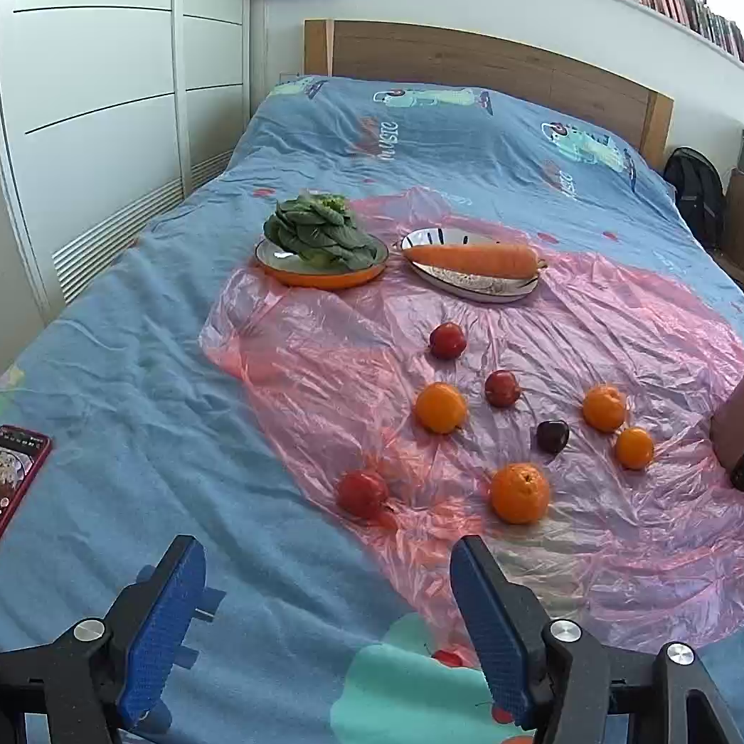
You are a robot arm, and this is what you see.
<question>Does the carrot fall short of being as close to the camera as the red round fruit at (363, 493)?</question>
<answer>Yes</answer>
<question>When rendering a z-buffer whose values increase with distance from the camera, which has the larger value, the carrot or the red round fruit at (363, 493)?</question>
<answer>The carrot</answer>
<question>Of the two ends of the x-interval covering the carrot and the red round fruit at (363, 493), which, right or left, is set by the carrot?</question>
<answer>Right</answer>
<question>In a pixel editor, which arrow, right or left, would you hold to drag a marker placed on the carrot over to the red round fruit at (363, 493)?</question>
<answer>Left</answer>
